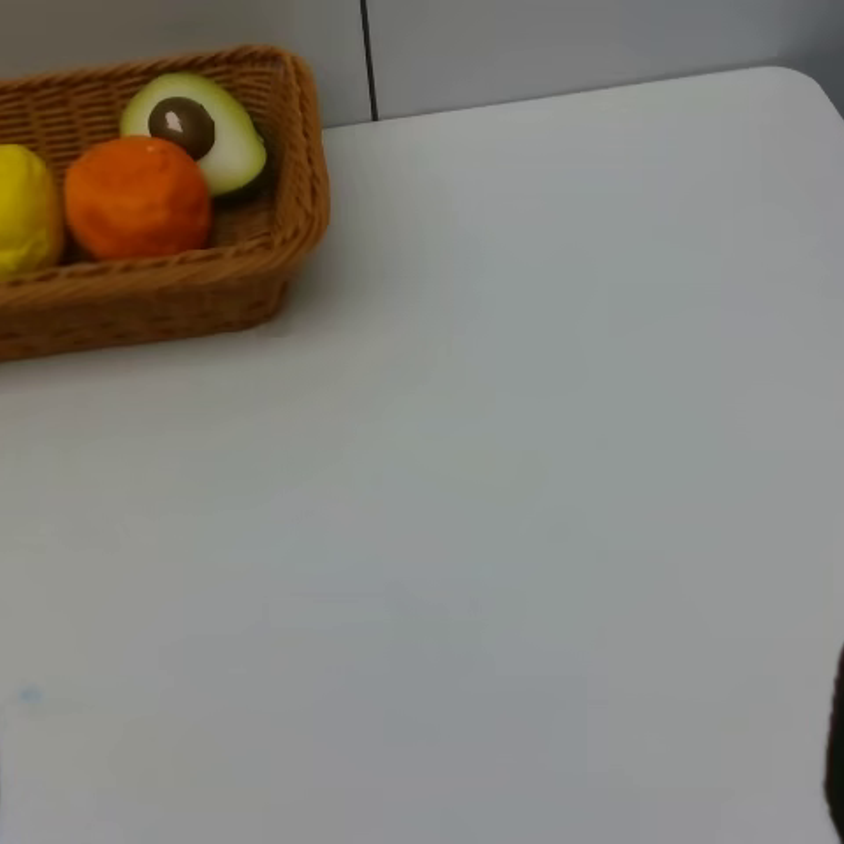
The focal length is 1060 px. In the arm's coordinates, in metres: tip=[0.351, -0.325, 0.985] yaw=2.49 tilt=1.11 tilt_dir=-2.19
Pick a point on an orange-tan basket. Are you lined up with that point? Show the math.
Orange-tan basket: at (50, 315)
Where the gripper would land if it went straight down: below the image
Gap right in the image ≈ -0.175 m
Gap up in the image ≈ 0.322 m
Image right, in the arm's axes = (cos(yaw), sin(yaw)) = (cos(2.49), sin(2.49)) = (-0.795, 0.606)
Image up, in the arm's axes = (-sin(yaw), cos(yaw)) = (-0.606, -0.795)
Move = gap right × image right + gap up × image up = -0.175 × (-0.795, 0.606) + 0.322 × (-0.606, -0.795) = (-0.056, -0.362) m
New position = tip + move = (0.351, -0.325) + (-0.056, -0.362) = (0.295, -0.687) m
Distance to move = √((-0.056)² + (-0.362)²) = 0.366 m
Lined up (within 0.02 m)? 0.366 ≥ 0.02, so no
